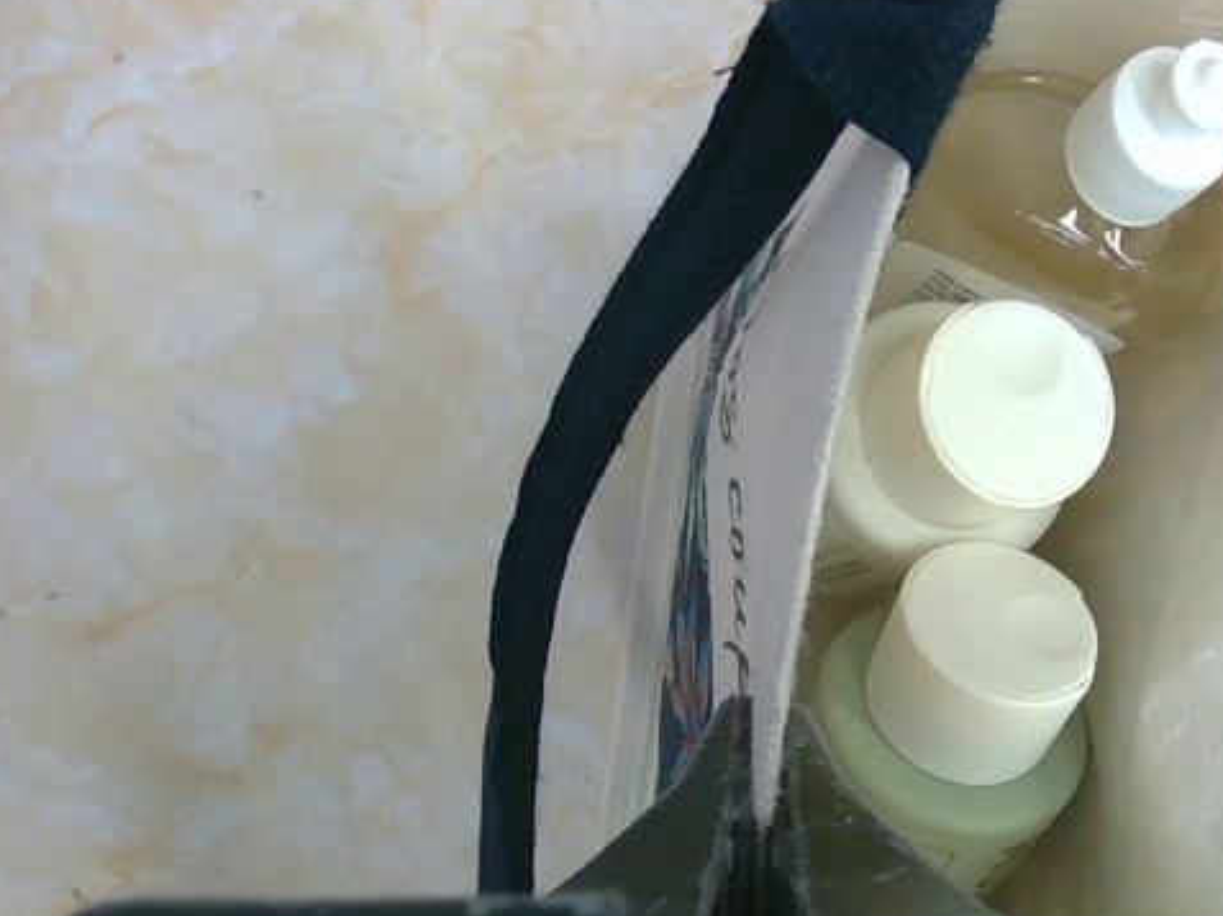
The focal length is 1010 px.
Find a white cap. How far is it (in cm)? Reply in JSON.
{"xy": [985, 653], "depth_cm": 21.4}
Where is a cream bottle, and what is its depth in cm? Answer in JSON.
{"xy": [944, 696], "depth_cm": 21.3}
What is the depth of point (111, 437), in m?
0.31
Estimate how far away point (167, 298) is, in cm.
31.6
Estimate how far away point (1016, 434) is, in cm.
21.2
